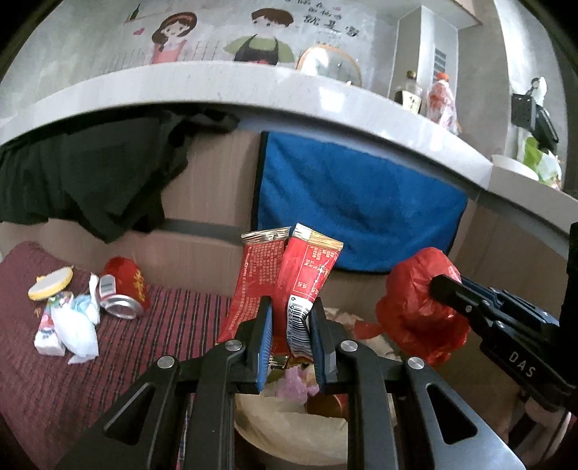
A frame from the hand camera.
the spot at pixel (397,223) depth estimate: 30 cm
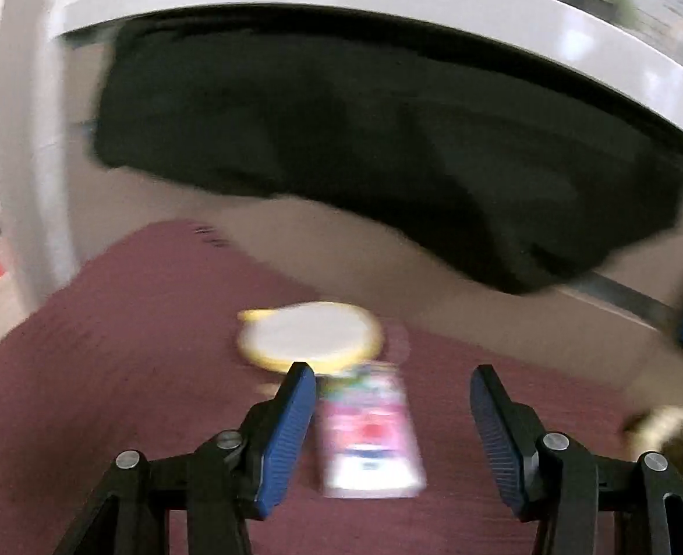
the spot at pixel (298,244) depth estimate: 38 cm
